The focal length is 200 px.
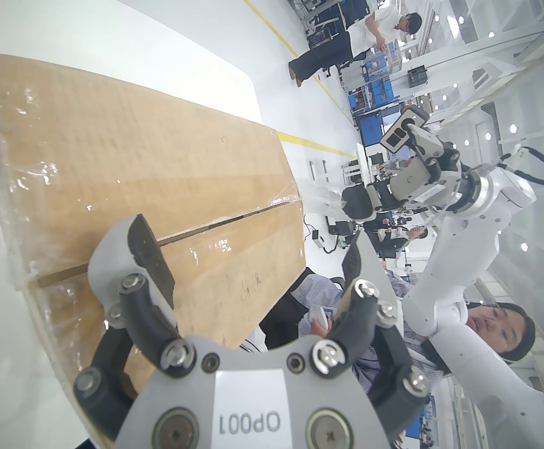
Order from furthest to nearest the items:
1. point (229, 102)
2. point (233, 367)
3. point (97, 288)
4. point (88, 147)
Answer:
1. point (229, 102)
2. point (88, 147)
3. point (97, 288)
4. point (233, 367)

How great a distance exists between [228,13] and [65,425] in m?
2.631

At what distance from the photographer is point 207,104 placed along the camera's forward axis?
447 millimetres

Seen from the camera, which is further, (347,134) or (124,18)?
(347,134)

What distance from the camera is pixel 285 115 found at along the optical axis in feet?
8.154

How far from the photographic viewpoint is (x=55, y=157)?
9.6cm

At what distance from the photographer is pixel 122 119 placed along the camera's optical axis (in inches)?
5.11

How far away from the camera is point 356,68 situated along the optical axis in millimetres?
6035

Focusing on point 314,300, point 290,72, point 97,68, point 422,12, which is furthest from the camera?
point 422,12

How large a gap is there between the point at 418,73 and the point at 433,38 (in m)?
0.981

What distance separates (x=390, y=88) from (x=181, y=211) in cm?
873.7

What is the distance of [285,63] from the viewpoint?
9.035ft

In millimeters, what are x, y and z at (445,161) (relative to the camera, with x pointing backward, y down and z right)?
(-242, -75, 234)

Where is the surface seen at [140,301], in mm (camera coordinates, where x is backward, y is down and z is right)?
(-72, 29, -43)

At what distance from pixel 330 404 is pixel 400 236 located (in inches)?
166.01

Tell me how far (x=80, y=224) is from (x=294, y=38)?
4.467 meters

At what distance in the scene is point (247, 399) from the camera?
48 millimetres

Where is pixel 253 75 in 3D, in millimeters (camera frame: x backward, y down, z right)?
(-1968, -1442, -44)

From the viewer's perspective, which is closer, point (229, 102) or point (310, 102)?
point (229, 102)

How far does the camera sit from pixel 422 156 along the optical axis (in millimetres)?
244

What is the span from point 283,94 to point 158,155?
2878 mm

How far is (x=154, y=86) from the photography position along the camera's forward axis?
0.341m

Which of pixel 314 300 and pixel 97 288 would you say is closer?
pixel 97 288
